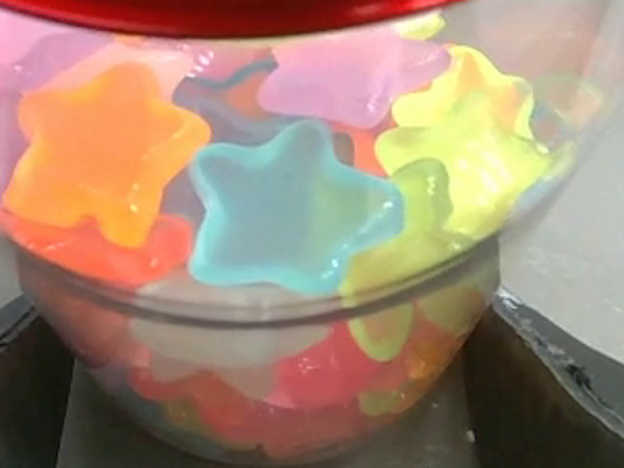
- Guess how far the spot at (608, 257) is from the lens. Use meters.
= 0.162
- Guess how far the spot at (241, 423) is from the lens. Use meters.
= 0.114
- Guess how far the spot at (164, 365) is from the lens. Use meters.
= 0.098
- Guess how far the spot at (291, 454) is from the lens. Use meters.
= 0.132
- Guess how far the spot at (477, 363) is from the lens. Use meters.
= 0.137
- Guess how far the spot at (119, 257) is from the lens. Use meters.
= 0.078
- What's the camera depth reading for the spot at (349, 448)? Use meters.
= 0.143
